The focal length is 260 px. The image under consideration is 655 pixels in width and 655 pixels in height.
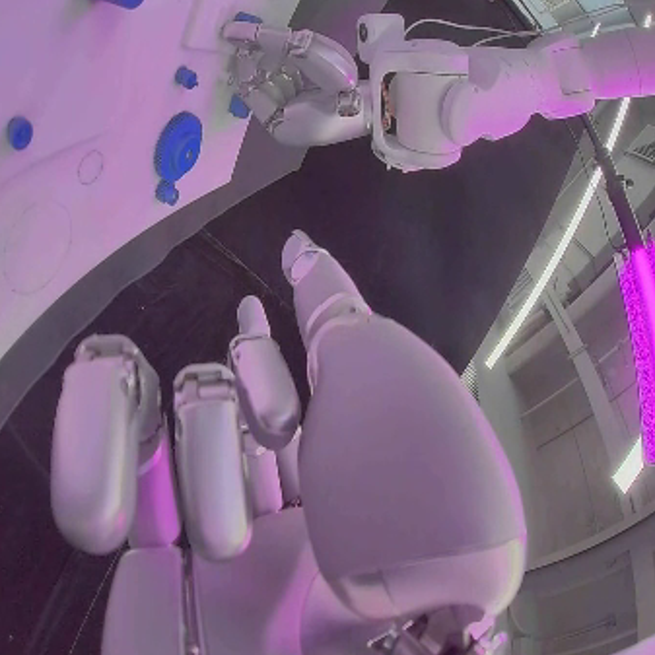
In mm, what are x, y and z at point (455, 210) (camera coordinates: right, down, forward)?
(534, -397, 988)

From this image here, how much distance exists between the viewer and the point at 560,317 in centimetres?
206.2

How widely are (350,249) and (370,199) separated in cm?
17.8

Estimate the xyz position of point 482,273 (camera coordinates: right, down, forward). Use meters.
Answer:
(0.716, -0.210, 1.082)

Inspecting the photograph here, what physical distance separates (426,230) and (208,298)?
0.85 m

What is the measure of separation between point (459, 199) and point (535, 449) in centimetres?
250.7

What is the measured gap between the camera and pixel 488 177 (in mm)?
940

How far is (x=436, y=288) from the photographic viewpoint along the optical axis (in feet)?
3.62

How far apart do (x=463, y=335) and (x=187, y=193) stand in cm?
124.2

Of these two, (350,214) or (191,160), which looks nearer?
(191,160)

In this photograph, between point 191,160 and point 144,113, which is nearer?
point 144,113

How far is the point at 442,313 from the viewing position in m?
1.14

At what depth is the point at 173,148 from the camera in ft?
0.67

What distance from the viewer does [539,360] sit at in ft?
7.40

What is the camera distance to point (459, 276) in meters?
1.09

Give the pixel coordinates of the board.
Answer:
[6,253]

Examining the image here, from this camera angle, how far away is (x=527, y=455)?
2.05m
